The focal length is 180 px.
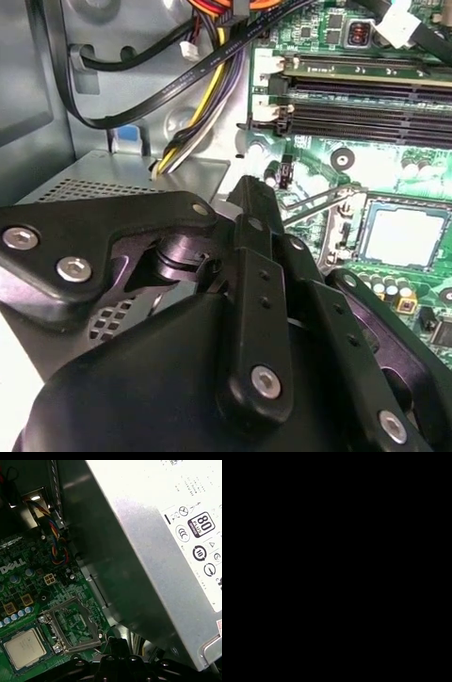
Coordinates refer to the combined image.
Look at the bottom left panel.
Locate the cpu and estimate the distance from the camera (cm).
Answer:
[25, 648], 18.2 cm

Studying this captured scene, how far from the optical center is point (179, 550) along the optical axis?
7.7cm

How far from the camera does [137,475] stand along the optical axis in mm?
78

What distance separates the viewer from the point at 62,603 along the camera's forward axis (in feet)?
0.657

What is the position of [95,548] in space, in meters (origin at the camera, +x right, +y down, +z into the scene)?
(-0.011, -0.016, 0.133)

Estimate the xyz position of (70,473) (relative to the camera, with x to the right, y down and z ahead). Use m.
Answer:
(-0.023, -0.055, 0.102)

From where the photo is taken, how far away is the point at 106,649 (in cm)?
20.2

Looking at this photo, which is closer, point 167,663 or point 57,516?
point 167,663

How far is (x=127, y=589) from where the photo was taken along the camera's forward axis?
0.107 m

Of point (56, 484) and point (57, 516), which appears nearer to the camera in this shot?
point (56, 484)

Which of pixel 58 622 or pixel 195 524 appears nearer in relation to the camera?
pixel 195 524

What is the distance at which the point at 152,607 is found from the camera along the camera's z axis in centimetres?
8.5

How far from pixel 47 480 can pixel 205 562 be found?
0.150 metres

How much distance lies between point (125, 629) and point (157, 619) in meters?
0.136

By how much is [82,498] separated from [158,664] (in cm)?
10.3

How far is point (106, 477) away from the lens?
0.075 m

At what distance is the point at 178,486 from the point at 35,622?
0.179 m

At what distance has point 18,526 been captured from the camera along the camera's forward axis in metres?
0.143
